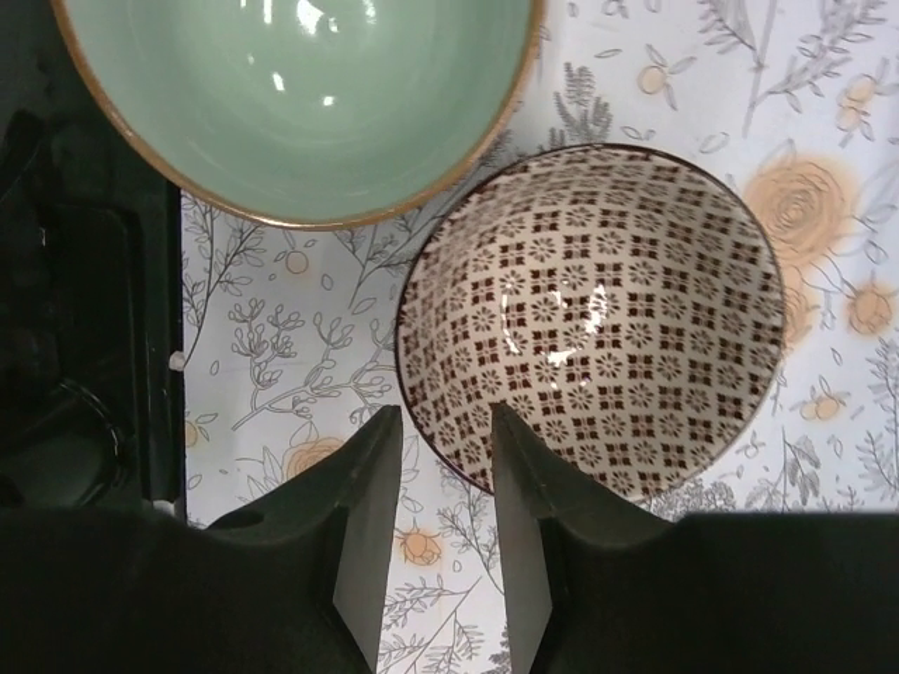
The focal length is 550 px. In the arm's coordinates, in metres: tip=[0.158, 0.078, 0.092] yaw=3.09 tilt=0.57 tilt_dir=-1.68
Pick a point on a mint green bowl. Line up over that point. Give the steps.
Mint green bowl: at (301, 113)
Spot straight below the gripper: (442, 366)
Gap right in the image ≈ -0.050 m
Gap up in the image ≈ 0.083 m
Image right, in the arm's axes = (cos(yaw), sin(yaw)) = (cos(3.09), sin(3.09)) = (-0.999, 0.052)
Image up, in the arm's axes = (-sin(yaw), cos(yaw)) = (-0.052, -0.999)
Move = gap right × image right + gap up × image up = -0.050 × (-0.999, 0.052) + 0.083 × (-0.052, -0.999) = (0.046, -0.086) m
Target = tip + move = (0.158, 0.078) + (0.046, -0.086) = (0.204, -0.008) m
Length of the move = √(0.046² + (-0.086)²) = 0.098 m
Already lined up (within 0.02 m)? 0.098 ≥ 0.02, so no
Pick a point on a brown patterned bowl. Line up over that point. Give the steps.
Brown patterned bowl: at (597, 294)
Spot straight below the gripper: (442, 366)
Gap right in the image ≈ 0.059 m
Gap up in the image ≈ 0.017 m
Image right, in the arm's axes = (cos(yaw), sin(yaw)) = (cos(3.09), sin(3.09)) = (-0.999, 0.052)
Image up, in the arm's axes = (-sin(yaw), cos(yaw)) = (-0.052, -0.999)
Move = gap right × image right + gap up × image up = 0.059 × (-0.999, 0.052) + 0.017 × (-0.052, -0.999) = (-0.060, -0.014) m
Target = tip + move = (0.158, 0.078) + (-0.060, -0.014) = (0.098, 0.064) m
Length of the move = √((-0.060)² + (-0.014)²) = 0.062 m
Already lined up (within 0.02 m)? 0.062 ≥ 0.02, so no
